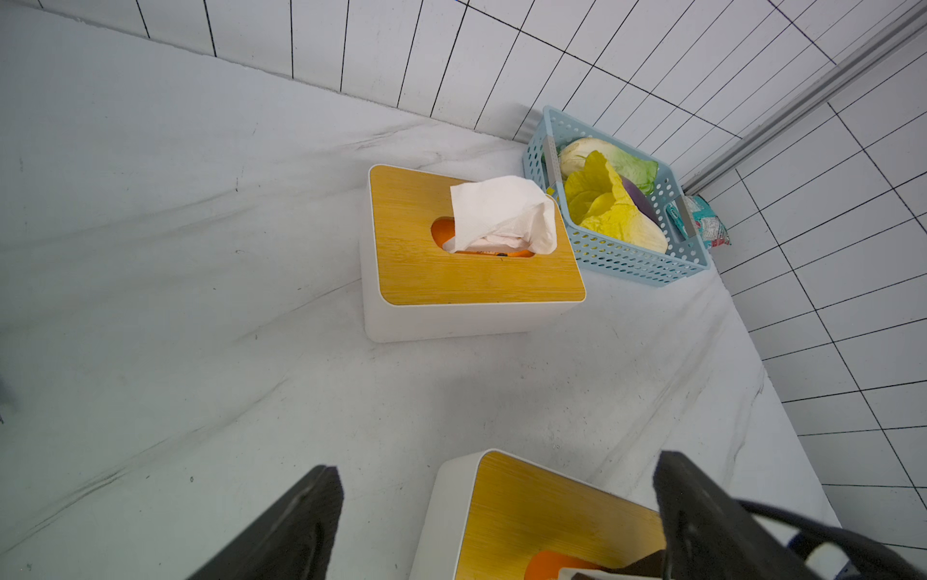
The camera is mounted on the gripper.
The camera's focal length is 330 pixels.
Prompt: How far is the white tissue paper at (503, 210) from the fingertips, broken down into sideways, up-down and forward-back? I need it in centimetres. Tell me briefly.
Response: Should be 2 cm right, 3 cm up and 19 cm forward.

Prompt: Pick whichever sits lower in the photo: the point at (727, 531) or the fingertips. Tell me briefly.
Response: The point at (727, 531) is lower in the photo.

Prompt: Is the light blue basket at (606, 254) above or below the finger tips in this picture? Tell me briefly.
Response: The light blue basket at (606, 254) appears above the finger tips in the picture.

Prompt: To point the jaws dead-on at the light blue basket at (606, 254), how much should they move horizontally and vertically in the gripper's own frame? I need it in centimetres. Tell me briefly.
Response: Shift 18 cm right and 8 cm down.

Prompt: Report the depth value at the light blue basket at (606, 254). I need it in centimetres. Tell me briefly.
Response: I'd say 46 cm.

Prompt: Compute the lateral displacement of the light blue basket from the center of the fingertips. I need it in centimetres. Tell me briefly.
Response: For the light blue basket: 18 cm right.

